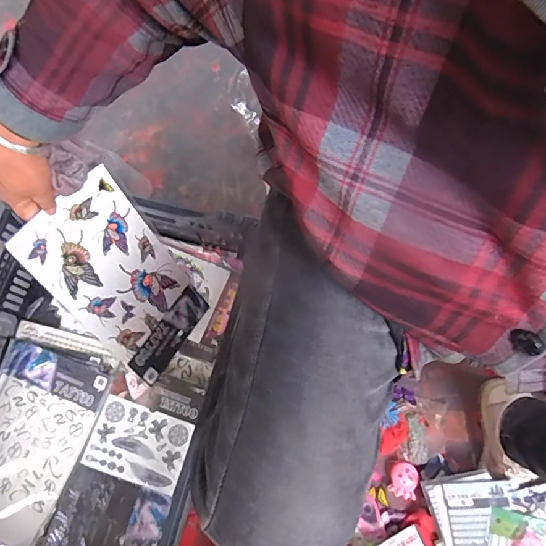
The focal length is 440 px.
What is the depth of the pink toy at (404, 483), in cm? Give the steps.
Opposite edges: (404, 461), (404, 500)
Real size ≈ 6.2 cm
Size in pixels = 500 - 461 = 39 px
Distance = focal length · real size / size in pixels = 440 · 6.2 / 39 = 69.9 cm
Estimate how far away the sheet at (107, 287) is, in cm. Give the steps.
Opposite edges: (38, 213), (174, 355)
Real size ≈ 27.0 cm
Size in pixels = √((174 - 38)² + (355 - 213)²) = 197 px
Distance = focal length · real size / size in pixels = 440 · 27.0 / 197 = 60.3 cm
